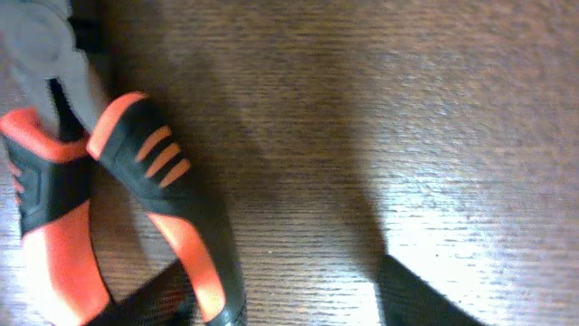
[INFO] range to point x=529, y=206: 9 cm
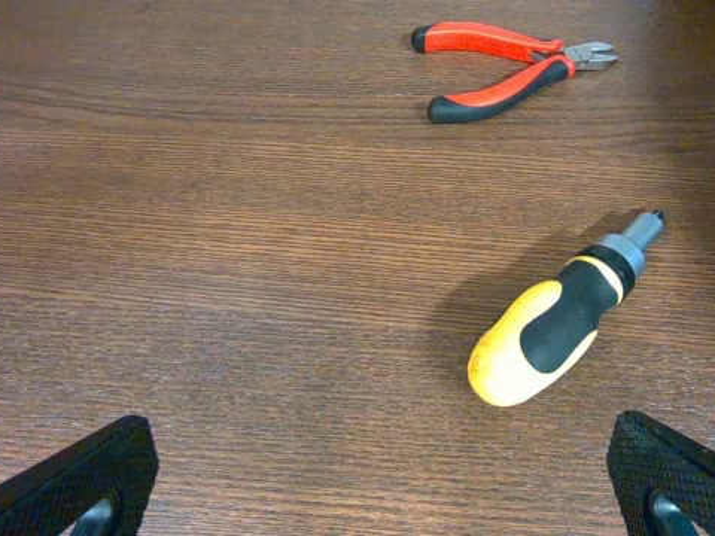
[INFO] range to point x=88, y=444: 8 cm
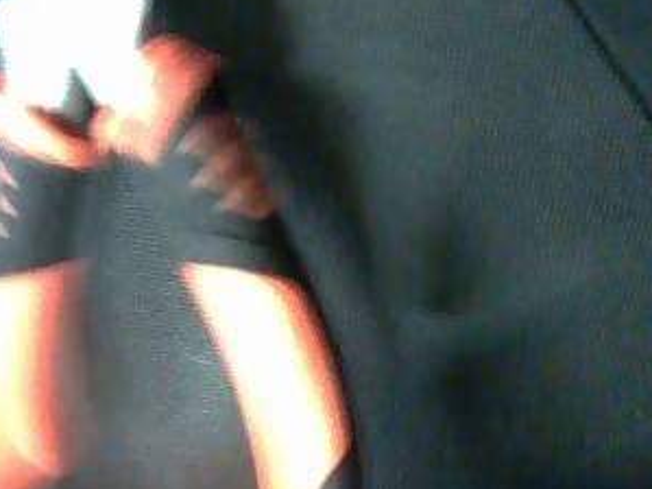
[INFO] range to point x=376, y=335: 12 cm
